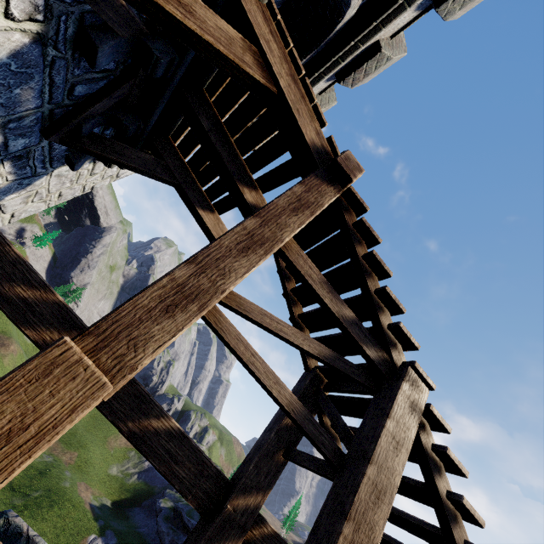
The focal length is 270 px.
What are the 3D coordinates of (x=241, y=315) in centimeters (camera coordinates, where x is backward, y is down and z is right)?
(-225, 36, -25)

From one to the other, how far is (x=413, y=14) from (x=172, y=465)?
9787 mm

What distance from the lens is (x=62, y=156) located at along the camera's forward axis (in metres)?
4.53

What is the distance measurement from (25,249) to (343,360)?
81.1 meters

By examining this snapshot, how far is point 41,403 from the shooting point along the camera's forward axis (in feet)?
4.16

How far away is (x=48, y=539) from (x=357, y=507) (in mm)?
48836

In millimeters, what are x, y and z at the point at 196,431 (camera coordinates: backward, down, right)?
(-71250, 41748, -19705)

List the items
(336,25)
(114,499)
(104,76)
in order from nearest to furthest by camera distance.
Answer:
(104,76)
(336,25)
(114,499)

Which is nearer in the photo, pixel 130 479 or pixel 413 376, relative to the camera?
pixel 413 376

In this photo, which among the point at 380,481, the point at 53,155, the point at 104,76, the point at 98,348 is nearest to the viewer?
the point at 98,348

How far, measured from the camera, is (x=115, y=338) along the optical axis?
1508 mm

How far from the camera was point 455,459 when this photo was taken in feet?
8.00

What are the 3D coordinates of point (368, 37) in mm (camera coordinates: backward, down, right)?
(-6137, -5283, 2177)

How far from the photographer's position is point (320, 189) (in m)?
2.79

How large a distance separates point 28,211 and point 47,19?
5.16 metres

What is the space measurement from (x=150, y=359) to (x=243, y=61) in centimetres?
261

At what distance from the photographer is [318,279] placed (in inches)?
101

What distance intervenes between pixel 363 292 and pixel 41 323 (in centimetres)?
306

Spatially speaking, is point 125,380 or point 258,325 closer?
point 125,380

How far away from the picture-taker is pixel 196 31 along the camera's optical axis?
7.22ft

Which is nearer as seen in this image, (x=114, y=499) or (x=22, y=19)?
(x=22, y=19)

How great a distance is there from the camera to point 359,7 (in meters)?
5.61

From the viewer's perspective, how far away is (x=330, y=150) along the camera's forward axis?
10.1 feet
